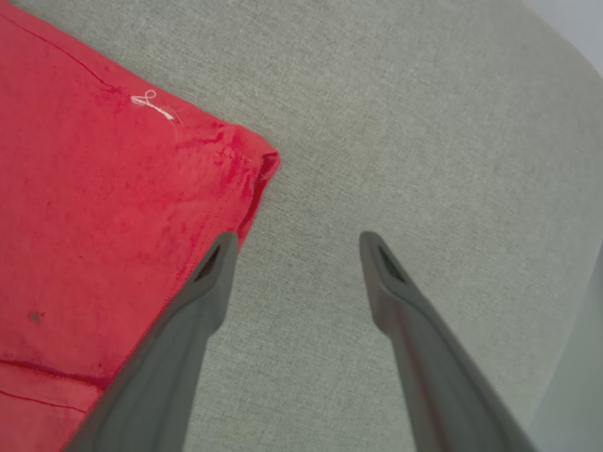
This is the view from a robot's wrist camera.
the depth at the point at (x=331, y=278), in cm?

20.3

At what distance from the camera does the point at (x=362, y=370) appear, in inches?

8.4

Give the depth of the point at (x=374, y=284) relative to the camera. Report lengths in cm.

9.1

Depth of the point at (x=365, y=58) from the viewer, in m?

0.203

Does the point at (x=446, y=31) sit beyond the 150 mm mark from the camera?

yes

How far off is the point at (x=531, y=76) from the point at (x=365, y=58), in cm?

14.9

